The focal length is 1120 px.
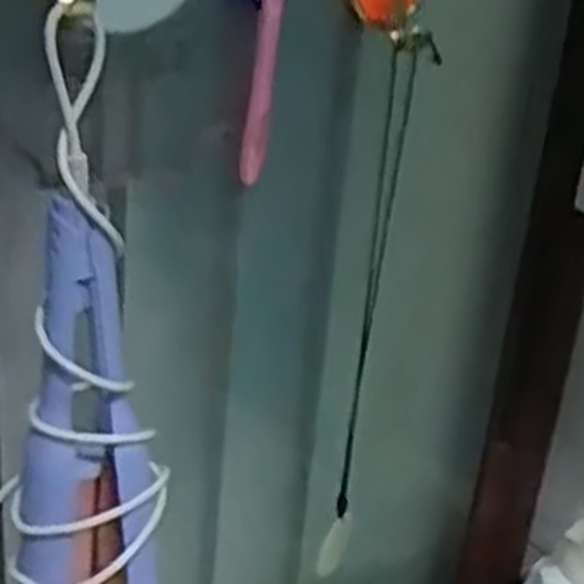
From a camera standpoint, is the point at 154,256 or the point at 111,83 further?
the point at 154,256

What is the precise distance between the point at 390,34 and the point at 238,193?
0.14 m

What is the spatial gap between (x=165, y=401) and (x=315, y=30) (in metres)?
0.26

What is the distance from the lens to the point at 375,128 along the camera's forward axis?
0.73m

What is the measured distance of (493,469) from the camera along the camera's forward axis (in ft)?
3.01

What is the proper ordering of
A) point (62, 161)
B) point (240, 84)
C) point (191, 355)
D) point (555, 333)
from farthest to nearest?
point (555, 333)
point (191, 355)
point (240, 84)
point (62, 161)

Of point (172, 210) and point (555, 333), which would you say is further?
point (555, 333)

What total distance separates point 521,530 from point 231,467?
1.042 ft

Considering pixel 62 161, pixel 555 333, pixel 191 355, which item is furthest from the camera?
pixel 555 333

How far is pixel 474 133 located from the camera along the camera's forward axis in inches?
31.58

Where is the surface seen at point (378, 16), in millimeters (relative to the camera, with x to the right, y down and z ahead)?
(54, -168, 710)

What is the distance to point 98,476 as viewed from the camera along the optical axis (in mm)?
648

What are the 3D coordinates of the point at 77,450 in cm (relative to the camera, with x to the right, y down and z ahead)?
(-12.2, 9.1, 63.9)

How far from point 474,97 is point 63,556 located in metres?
0.41

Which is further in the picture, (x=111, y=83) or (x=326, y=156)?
(x=326, y=156)

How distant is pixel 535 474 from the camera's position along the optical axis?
96.6 centimetres

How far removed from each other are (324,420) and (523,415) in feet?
0.63

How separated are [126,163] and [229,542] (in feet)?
1.04

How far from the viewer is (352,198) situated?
2.462 ft

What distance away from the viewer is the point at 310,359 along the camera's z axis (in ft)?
2.61

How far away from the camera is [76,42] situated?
590mm

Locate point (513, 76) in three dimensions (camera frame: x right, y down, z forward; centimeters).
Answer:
(15.4, -14.9, 79.8)

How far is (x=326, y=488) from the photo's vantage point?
0.85 metres
